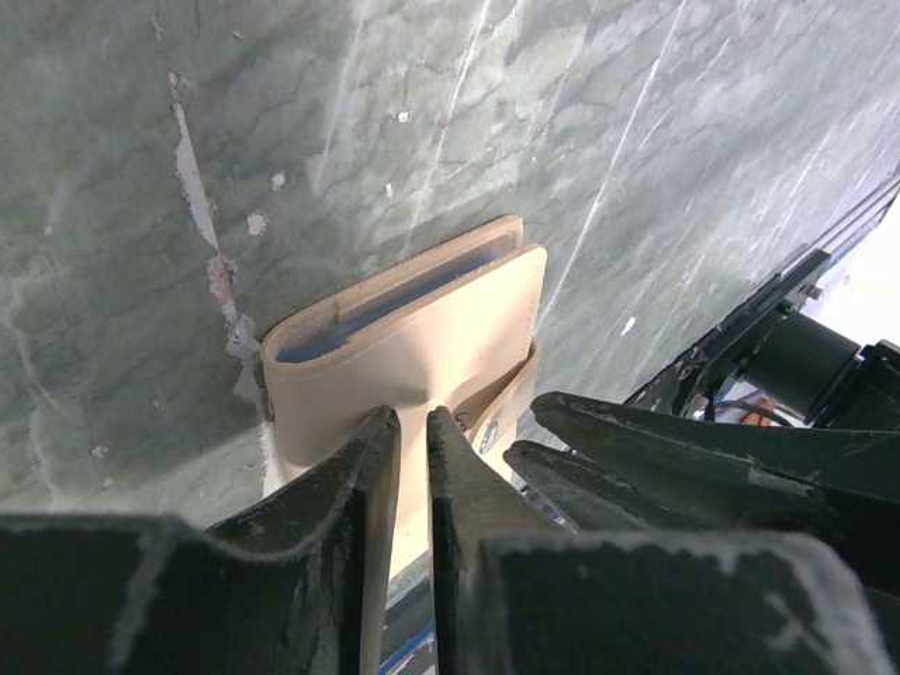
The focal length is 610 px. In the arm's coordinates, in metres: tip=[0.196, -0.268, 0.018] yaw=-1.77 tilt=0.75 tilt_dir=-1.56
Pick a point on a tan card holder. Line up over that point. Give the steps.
Tan card holder: pixel (416, 343)
Spot straight below the gripper: (366, 374)
Offset right in the picture: about 0.005 m
Offset up in the picture: about 0.018 m
Picture right, in the arm's axes = (cos(yaw), sin(yaw)) = (cos(-1.77), sin(-1.77)) = (-0.198, -0.980)
Picture up, in the arm's axes = (-sin(yaw), cos(yaw)) = (0.980, -0.198)
Move = offset right * picture right + offset up * picture up = 0.005 * (-0.198, -0.980) + 0.018 * (0.980, -0.198) = (0.017, -0.008) m
New position = tip + move = (0.196, -0.268) + (0.017, -0.008) = (0.213, -0.276) m
Distance to move = sqrt(0.017^2 + (-0.008)^2) = 0.019 m
Already lined up (within 0.02 m)? 0.019 < 0.02, so yes
